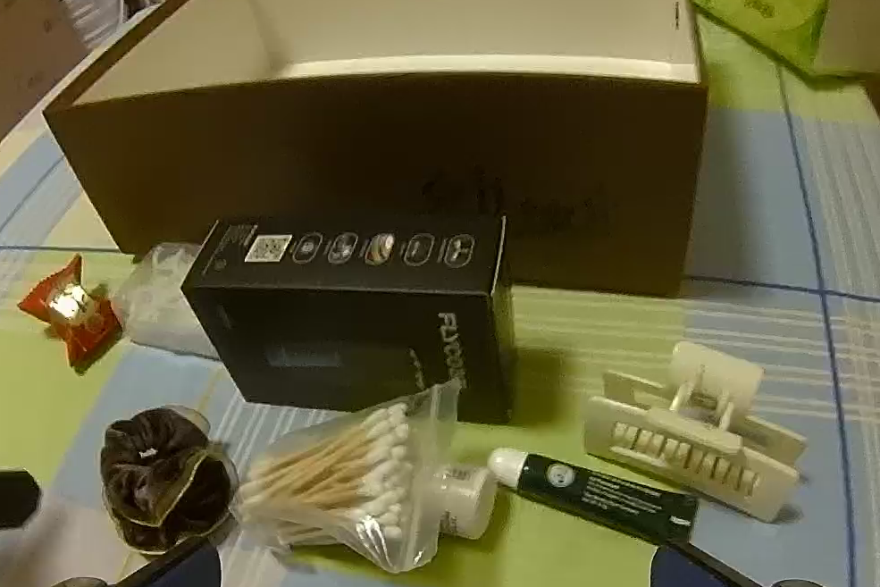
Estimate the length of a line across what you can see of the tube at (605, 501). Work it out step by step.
Physical size ≈ 8.0 cm
Endpoints: (492, 471), (691, 524)
Size in pixels = sqrt((691 - 492)^2 + (524 - 471)^2) = 206 px
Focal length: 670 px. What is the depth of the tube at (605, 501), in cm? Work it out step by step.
Distance from the camera = focal length * physical size / size in pixels = 670 * 8.0 / 206 = 26.0 cm
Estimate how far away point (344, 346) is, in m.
0.26
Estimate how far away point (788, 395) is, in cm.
26.9
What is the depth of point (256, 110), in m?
0.28
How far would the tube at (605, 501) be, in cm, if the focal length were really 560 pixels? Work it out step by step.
Distance from the camera = focal length * physical size / size in pixels = 560 * 8.0 / 206 = 21.7 cm
